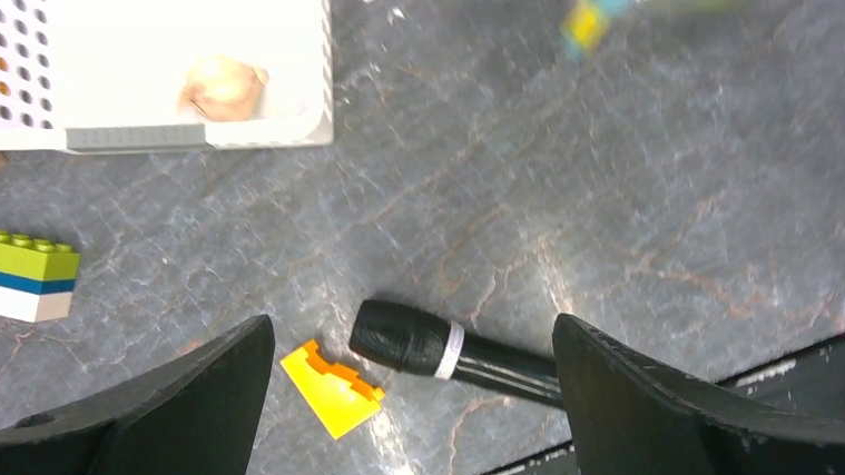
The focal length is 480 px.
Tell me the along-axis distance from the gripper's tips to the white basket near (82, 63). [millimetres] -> 251 mm
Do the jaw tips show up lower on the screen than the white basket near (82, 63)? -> yes
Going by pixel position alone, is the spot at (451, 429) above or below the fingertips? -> below
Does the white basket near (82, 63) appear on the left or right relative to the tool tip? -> left
